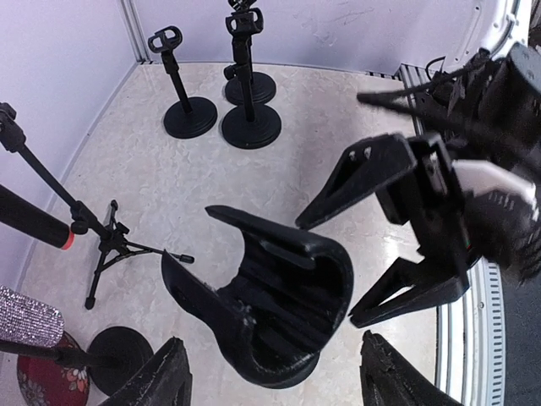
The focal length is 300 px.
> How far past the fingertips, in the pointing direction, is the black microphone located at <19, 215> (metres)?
0.148 metres
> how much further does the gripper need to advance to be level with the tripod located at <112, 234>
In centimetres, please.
25.4 centimetres
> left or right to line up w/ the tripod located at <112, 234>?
Left
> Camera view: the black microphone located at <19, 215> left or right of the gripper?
Left
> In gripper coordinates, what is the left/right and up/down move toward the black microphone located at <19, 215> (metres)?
0.268 metres left / 0.029 metres down
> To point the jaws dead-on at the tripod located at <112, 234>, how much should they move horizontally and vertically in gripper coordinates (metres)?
0.220 metres left / 0.115 metres down
